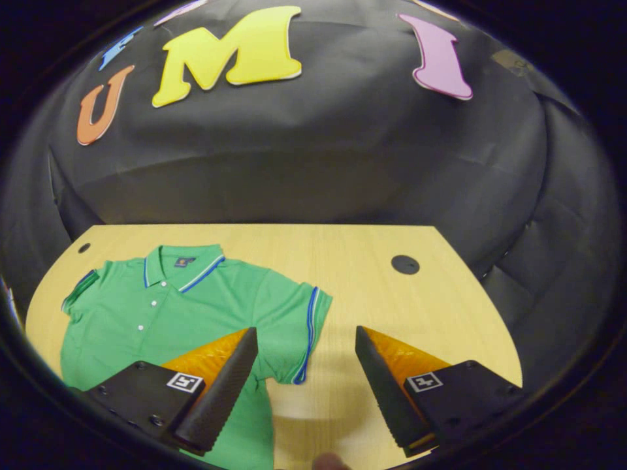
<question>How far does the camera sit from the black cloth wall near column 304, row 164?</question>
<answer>39.0 centimetres, roughly.</answer>
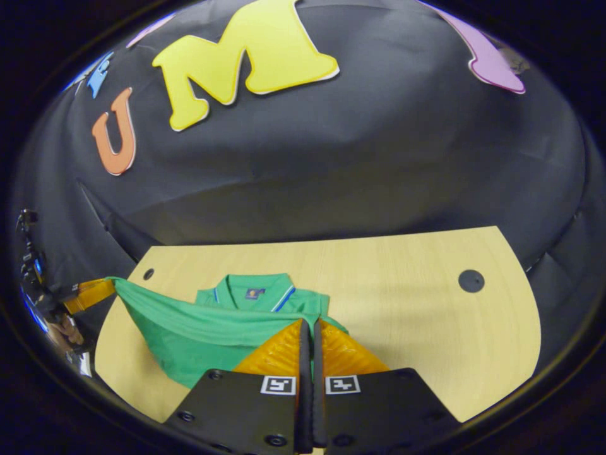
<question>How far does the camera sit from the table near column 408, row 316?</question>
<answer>25.4 centimetres, roughly.</answer>
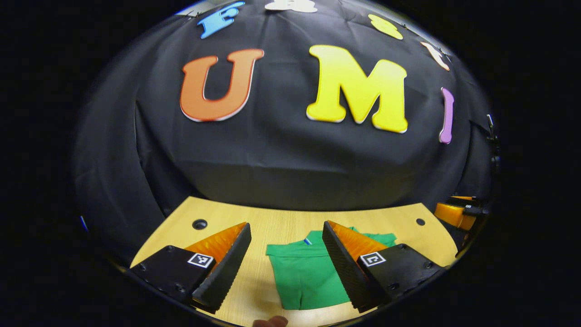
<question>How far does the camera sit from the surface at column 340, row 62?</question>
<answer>27.1 centimetres, roughly.</answer>
